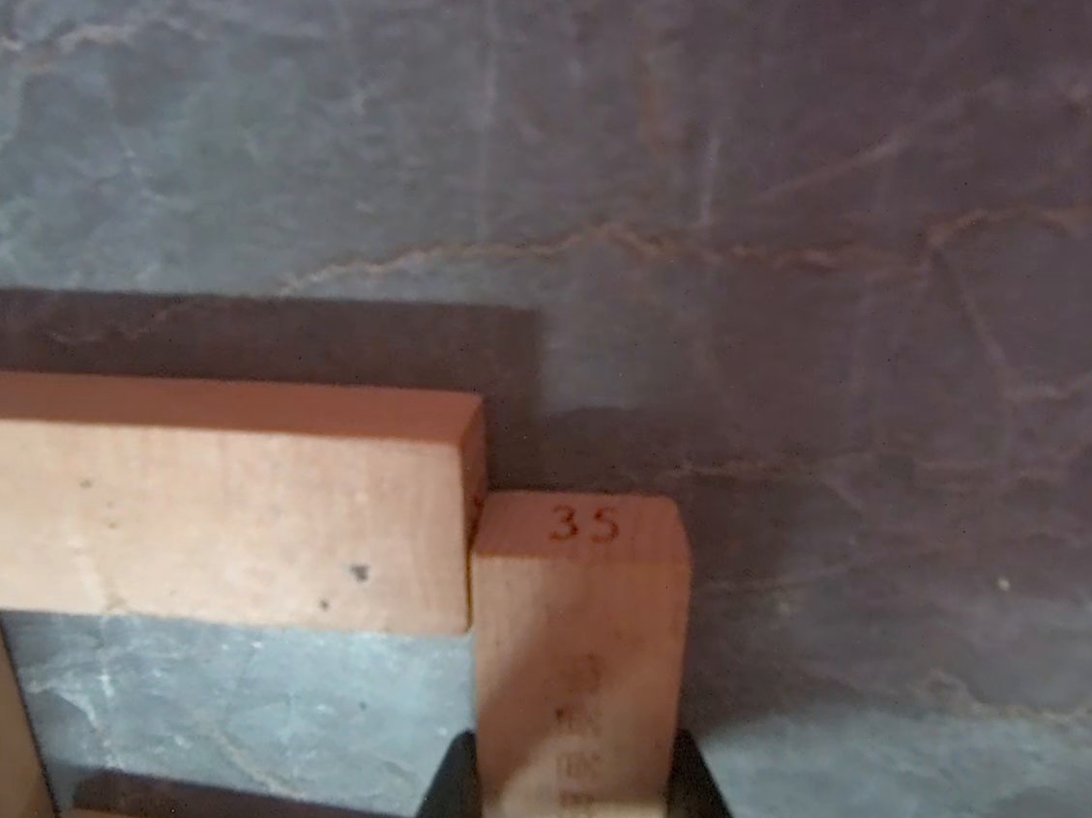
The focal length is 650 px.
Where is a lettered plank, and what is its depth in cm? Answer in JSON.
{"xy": [575, 561], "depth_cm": 7.3}
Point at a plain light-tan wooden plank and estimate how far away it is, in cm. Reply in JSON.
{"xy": [41, 493], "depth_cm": 7.5}
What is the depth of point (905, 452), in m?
0.081
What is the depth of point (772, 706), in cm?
9.6
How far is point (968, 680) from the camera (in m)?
0.092
